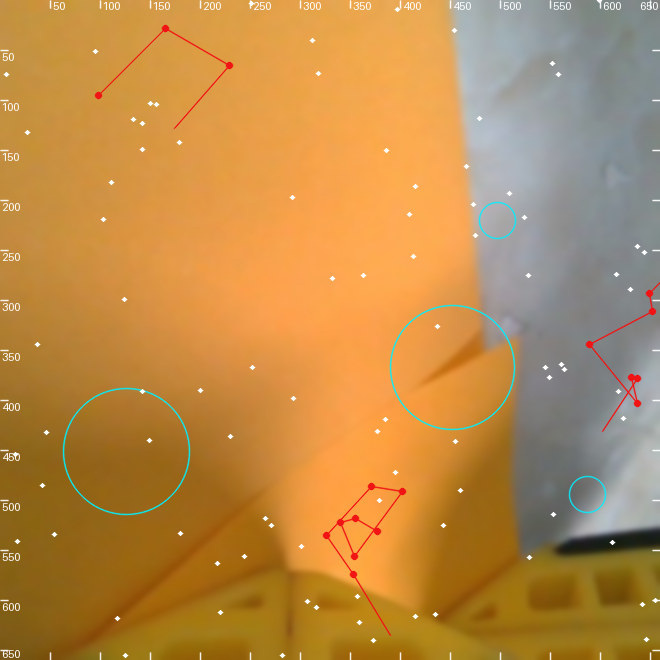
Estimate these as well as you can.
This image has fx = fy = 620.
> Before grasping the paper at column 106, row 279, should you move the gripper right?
No.
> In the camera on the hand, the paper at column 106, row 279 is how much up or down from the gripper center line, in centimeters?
Up by 5.3 centimeters.
